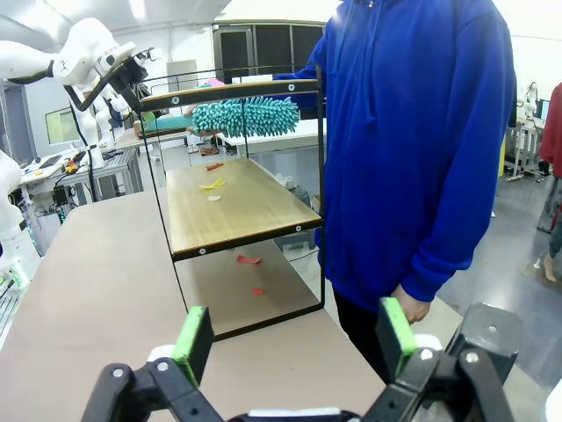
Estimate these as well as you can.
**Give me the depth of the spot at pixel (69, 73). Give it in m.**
about 0.577 metres

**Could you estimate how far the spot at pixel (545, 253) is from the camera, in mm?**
about 1802 millimetres

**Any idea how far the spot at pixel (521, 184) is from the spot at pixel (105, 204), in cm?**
about 423.6 centimetres

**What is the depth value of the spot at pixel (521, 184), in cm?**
about 314.5 centimetres

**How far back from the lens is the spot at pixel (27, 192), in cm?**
about 189.0 centimetres

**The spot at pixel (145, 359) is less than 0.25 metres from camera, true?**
no

